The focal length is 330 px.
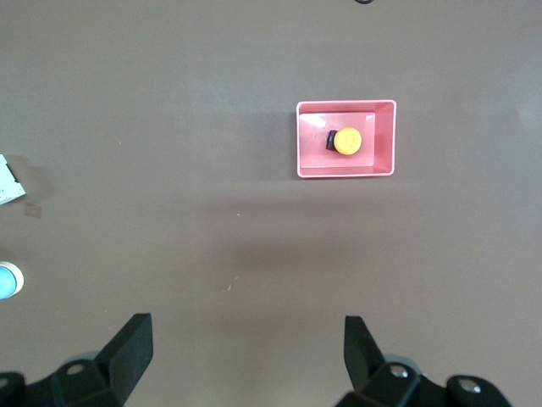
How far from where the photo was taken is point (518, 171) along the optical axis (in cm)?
56.3

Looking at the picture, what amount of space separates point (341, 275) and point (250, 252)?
17.0 centimetres

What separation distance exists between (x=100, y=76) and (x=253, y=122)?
0.848 ft

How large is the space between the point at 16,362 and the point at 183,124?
550mm

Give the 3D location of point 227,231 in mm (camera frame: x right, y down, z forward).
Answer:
(-80, 47, 574)

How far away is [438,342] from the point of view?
0.616 meters

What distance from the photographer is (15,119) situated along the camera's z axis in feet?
1.760

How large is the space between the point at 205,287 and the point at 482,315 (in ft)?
1.699

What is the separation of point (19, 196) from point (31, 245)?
3.55 inches

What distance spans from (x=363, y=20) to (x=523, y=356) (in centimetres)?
68.2

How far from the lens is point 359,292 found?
597 mm

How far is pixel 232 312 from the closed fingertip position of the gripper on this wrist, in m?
0.461

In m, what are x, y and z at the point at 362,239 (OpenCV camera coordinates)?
(0.157, 0.061, 0.580)

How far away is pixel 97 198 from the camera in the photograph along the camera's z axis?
1.839 feet

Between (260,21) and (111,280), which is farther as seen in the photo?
(111,280)

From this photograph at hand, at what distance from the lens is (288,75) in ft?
1.746

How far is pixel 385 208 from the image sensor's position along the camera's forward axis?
571 mm

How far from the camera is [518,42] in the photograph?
528 millimetres

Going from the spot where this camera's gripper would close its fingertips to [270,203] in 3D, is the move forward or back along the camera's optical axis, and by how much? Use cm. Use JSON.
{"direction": "forward", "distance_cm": 40.3}

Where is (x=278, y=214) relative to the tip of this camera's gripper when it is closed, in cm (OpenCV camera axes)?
(2.0, -4.2, 40.6)

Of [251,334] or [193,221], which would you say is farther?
[251,334]

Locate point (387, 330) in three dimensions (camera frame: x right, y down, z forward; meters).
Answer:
(0.214, 0.235, 0.611)

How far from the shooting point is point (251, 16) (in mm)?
516

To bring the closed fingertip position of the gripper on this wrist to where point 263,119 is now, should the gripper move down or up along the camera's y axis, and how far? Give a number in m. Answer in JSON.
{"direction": "up", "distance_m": 0.202}
